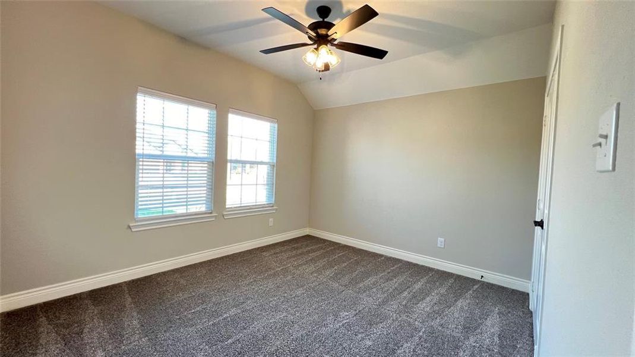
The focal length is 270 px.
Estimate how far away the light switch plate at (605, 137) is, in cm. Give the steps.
Edge pixels: (613, 103), (609, 172)
True span ≈ 13.9 cm
Apparent span = √((613 − 609)² + (172 − 103)²) = 69 px
Distance from the camera = focal length × true span / apparent span = 270 × 13.9 / 69 = 54.4 cm
